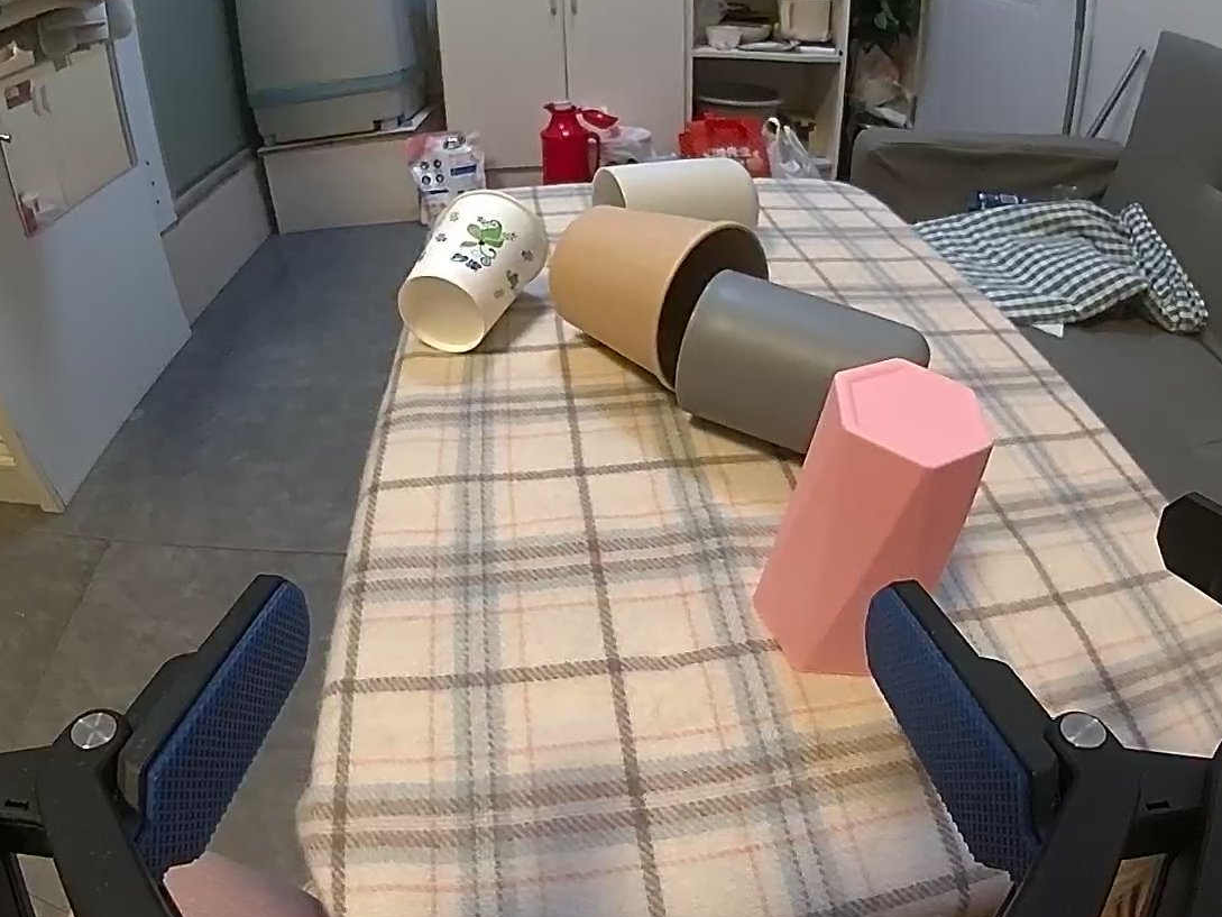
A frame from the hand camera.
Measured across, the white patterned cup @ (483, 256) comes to 5.9 cm.
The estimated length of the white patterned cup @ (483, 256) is 10.0 cm.
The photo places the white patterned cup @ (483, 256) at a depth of 37.1 cm.
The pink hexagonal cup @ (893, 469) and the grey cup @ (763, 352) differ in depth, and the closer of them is the pink hexagonal cup.
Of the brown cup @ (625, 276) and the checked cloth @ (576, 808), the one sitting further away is the brown cup.
